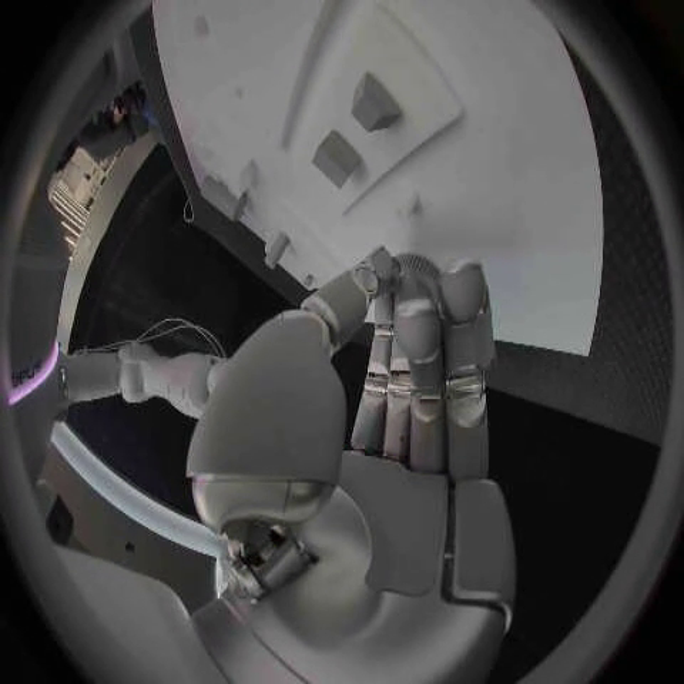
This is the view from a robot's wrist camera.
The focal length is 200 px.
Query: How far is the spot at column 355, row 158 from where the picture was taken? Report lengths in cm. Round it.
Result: approx. 9 cm
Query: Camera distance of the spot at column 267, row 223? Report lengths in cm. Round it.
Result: approx. 24 cm
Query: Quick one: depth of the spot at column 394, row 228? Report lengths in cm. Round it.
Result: approx. 14 cm
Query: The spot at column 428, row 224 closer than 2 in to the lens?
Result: no
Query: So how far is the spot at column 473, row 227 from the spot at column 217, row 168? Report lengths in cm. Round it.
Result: approx. 26 cm
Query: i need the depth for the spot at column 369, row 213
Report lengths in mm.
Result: approx. 141 mm
